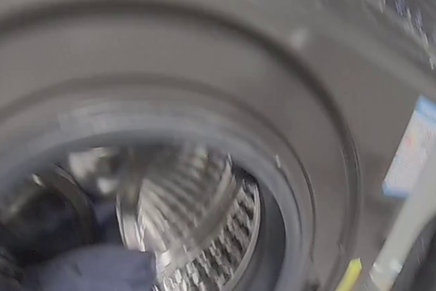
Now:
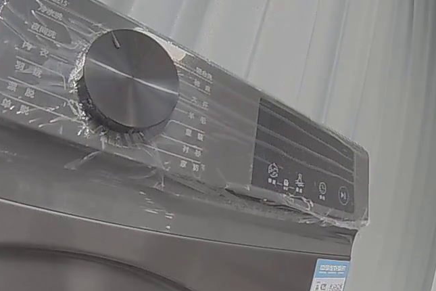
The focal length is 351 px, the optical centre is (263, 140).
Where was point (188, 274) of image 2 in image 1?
[323, 72]
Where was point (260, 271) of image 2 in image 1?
[376, 90]
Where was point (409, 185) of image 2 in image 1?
out of view
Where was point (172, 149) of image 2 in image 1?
out of view
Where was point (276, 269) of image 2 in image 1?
[389, 92]
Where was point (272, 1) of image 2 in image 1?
out of view
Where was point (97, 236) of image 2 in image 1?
[260, 15]
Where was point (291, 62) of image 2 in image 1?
out of view
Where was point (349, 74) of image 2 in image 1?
out of view
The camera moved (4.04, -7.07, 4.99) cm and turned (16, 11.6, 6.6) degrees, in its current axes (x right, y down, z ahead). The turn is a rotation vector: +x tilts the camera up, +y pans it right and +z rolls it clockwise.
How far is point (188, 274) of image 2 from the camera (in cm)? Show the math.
Same point in image 1: (323, 72)
Lens distortion: too large to triangulate
Estimated depth ≈ 23.1 cm
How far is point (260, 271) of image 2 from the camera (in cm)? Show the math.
Same point in image 1: (376, 90)
Lens distortion: too large to triangulate
Estimated depth ≈ 27.8 cm
